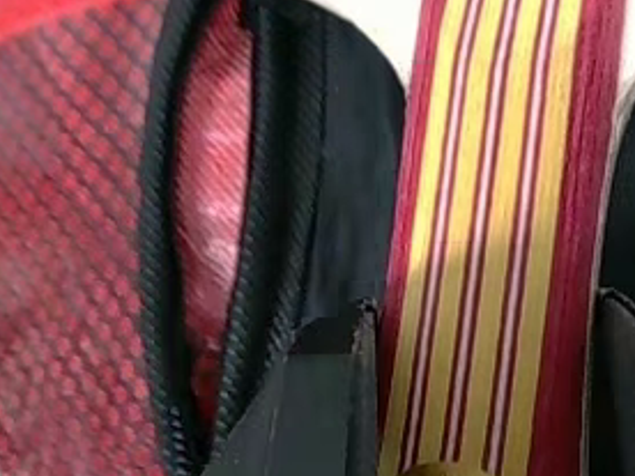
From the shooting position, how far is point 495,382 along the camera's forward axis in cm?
9.3

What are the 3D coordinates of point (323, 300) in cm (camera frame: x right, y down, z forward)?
(0.1, 0.9, 13.2)

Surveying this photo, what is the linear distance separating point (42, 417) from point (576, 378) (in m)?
0.09

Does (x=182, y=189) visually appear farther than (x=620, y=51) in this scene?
Yes

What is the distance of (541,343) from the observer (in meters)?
0.09

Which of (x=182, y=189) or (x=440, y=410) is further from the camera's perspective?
(x=182, y=189)

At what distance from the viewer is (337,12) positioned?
0.12 meters

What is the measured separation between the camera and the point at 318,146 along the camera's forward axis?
0.13 m

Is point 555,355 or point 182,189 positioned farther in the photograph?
point 182,189

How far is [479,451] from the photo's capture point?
0.304ft

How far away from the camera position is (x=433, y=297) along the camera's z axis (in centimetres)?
9.5

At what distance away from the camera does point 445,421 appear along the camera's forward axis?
0.306ft

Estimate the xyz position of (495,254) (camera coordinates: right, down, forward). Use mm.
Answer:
(19, 2, 94)

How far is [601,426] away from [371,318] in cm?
2.9

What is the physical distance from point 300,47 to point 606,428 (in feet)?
0.23

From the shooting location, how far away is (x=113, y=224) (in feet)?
0.47

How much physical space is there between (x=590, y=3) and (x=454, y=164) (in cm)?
2.4

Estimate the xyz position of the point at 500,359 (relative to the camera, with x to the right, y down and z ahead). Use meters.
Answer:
(0.019, 0.013, 0.093)

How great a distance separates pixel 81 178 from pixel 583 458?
0.09m

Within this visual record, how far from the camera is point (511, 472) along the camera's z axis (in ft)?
0.30
